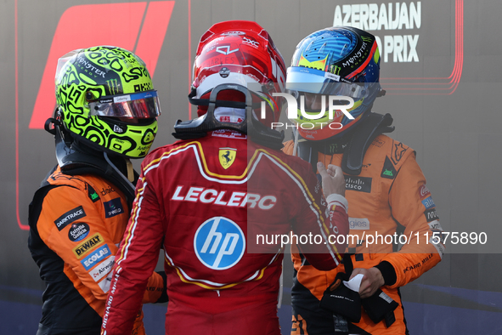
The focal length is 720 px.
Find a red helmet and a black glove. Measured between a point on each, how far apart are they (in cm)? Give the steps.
Red helmet: at (239, 66), depth ≈ 156.4 cm
Black glove: at (342, 299), depth ≈ 168.5 cm
Offset in the image plane ≈ 58.0 cm
Depth offset = 168.5 − 156.4 = 12.1 cm
Total distance = √(offset in the image plane² + depth offset²) = √(58.0² + 12.1²) = 59.2 cm
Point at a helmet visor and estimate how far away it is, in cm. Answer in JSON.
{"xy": [326, 83], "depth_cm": 180.2}
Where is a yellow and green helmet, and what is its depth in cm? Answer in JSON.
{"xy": [108, 99], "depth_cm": 185.7}
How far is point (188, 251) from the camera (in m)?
1.496
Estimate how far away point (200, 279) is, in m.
1.495
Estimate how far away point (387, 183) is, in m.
1.762
